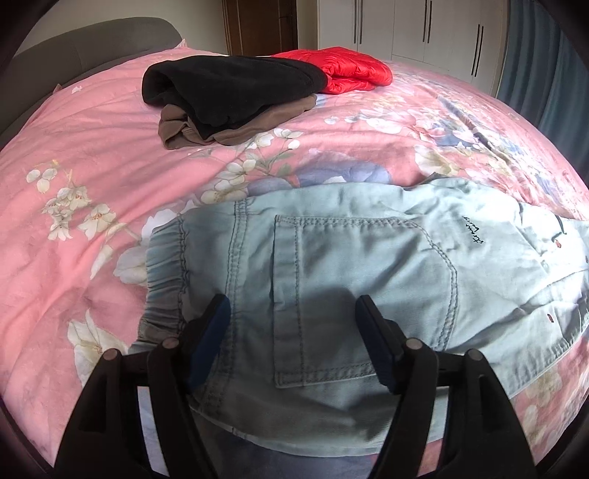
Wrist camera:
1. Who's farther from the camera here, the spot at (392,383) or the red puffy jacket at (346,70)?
The red puffy jacket at (346,70)
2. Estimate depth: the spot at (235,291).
116 millimeters
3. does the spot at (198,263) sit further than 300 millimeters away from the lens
Nope
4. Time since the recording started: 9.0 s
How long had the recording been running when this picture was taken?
The recording had been running for 9.0 seconds.
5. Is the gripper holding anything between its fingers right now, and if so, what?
Nothing, it looks empty
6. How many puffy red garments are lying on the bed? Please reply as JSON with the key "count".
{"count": 1}
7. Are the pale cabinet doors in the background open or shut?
Shut
